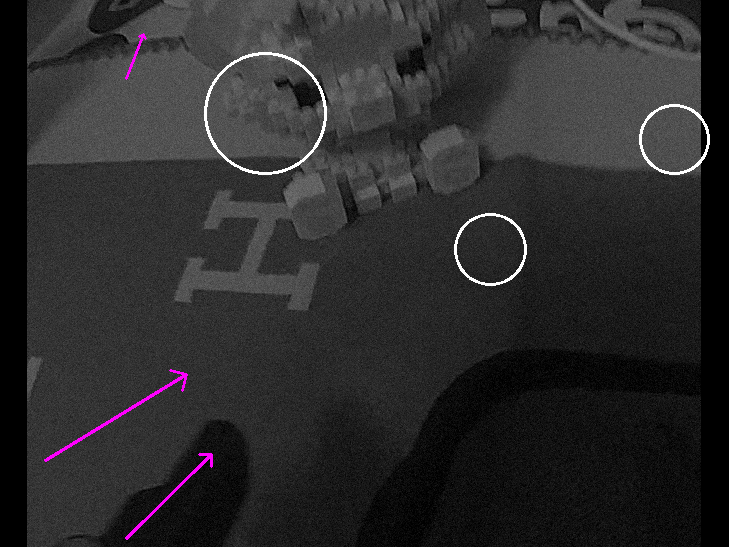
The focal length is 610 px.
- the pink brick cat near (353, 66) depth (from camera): 15.2 centimetres
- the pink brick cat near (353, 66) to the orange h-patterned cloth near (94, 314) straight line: 11.5 centimetres
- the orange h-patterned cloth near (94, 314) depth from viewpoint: 18.9 centimetres
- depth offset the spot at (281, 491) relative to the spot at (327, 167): -3.8 centimetres
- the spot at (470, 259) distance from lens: 17.6 centimetres
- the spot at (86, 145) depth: 23.8 centimetres
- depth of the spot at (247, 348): 17.3 centimetres
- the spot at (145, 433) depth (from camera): 16.3 centimetres
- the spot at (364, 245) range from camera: 18.5 centimetres
